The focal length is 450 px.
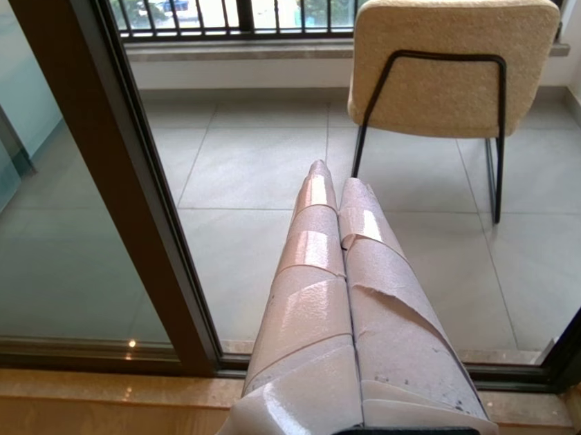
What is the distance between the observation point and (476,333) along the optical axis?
1375mm

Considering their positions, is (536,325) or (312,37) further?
(312,37)

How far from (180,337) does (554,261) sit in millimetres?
1298

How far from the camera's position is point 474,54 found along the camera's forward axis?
127.8cm

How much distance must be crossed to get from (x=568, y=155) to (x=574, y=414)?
1.276m

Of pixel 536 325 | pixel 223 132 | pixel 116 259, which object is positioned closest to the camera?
pixel 116 259

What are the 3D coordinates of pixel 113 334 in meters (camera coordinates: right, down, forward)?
(-0.486, 0.323, 1.212)

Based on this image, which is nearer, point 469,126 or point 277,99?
point 469,126

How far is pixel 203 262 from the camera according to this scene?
1669mm

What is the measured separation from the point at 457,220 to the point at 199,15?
5.374 feet

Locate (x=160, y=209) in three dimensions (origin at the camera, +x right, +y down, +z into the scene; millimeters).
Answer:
(-255, -13, 880)

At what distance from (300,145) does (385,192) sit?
1.686 ft

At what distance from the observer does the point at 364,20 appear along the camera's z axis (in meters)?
1.285

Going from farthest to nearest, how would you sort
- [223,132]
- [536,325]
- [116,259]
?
[223,132]
[536,325]
[116,259]

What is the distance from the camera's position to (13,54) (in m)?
0.644

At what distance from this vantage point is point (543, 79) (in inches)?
88.82

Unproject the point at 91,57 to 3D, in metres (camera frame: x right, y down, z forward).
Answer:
(-0.277, -0.222, 0.632)

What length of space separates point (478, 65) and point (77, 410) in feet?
4.973

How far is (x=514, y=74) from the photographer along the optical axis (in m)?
1.310

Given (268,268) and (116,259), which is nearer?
(116,259)

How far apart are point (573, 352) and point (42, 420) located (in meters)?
1.426

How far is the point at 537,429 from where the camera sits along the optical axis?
1122 mm

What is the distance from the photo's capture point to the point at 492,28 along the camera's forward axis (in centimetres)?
121.4
